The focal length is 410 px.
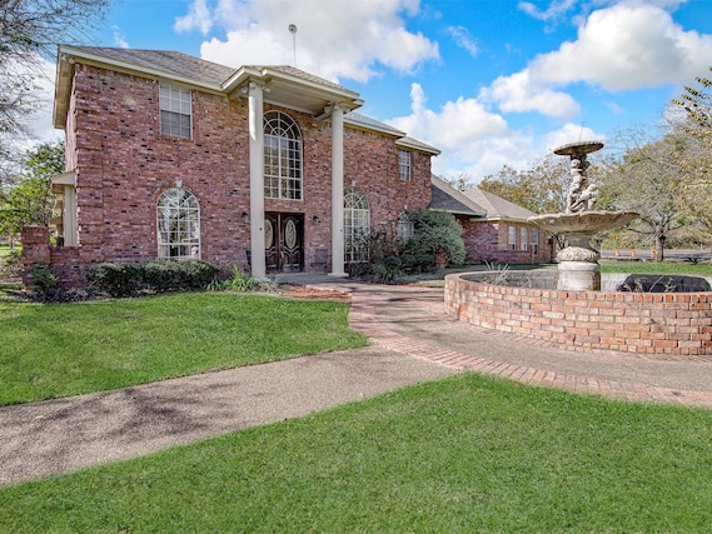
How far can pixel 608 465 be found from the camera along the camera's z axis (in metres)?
2.73

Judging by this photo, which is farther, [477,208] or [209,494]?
[477,208]

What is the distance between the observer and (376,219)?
1801cm

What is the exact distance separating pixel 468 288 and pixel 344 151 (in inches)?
443

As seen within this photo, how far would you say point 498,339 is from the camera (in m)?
6.02

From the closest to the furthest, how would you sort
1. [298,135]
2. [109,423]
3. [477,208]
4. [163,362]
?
1. [109,423]
2. [163,362]
3. [298,135]
4. [477,208]

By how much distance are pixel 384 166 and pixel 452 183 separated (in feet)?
107

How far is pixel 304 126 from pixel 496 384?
13395mm

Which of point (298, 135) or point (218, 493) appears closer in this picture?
point (218, 493)

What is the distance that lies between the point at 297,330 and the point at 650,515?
4935mm

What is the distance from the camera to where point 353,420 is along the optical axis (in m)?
3.38

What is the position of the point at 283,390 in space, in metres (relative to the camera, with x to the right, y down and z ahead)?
(-0.75, 1.27, 4.13)

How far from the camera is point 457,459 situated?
278 centimetres

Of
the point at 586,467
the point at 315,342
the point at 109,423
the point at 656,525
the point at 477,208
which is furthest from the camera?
the point at 477,208

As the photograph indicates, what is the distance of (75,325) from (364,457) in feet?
19.3

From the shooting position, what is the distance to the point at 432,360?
16.5ft

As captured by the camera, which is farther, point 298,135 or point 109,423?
point 298,135

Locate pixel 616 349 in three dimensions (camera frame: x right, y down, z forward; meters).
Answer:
(3.44, 1.09, 5.52)

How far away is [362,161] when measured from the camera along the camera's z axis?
17338mm

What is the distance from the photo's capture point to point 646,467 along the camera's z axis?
272cm

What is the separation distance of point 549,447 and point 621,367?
2571 mm

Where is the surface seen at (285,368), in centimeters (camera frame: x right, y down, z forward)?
(-85, 122, 484)

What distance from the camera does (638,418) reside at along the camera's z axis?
134 inches
